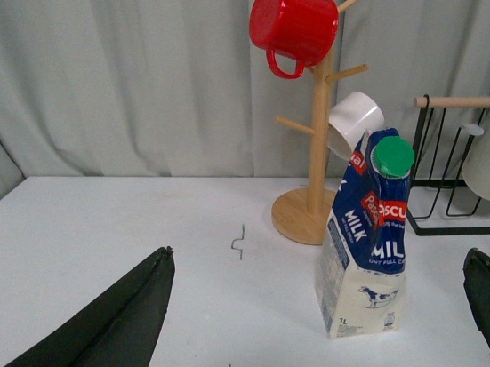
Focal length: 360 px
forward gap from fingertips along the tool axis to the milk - 15.1 centimeters.
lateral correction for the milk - Right.
